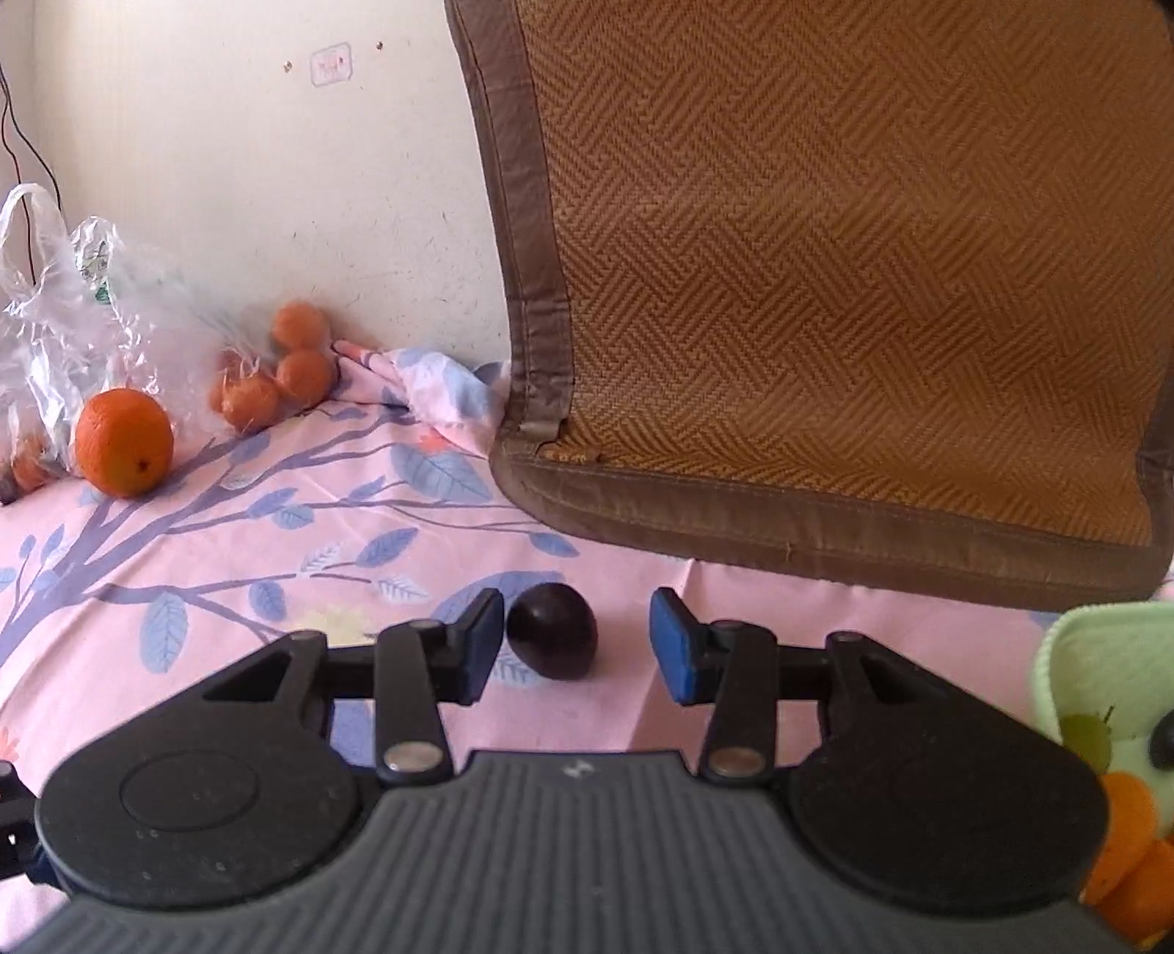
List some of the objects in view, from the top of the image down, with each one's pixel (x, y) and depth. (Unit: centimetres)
1. brown woven mat: [800, 260]; 20.9 cm
2. orange fruit: [298, 325]; 32.2 cm
3. orange fruit: [228, 359]; 31.3 cm
4. orange fruit: [306, 376]; 32.1 cm
5. orange fruit: [216, 393]; 29.2 cm
6. orange fruit: [252, 404]; 29.8 cm
7. orange fruit: [124, 439]; 22.4 cm
8. dark purple round fruit: [551, 628]; 15.3 cm

